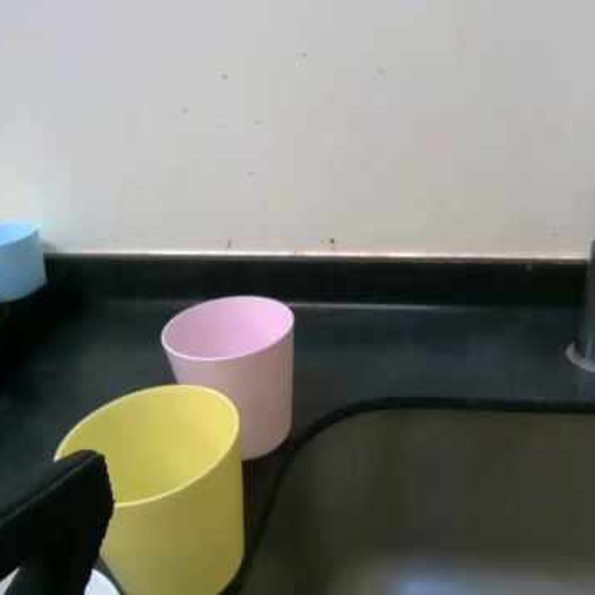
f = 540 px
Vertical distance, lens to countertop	24.3 centimeters.
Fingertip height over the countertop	16.7 centimeters.
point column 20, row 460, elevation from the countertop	0.0 centimeters.
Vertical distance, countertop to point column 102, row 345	0.0 centimeters.
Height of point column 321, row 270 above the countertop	3.5 centimeters.
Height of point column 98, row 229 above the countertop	7.0 centimeters.
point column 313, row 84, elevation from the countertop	19.5 centimeters.
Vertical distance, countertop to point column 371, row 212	8.6 centimeters.
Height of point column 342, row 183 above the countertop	11.2 centimeters.
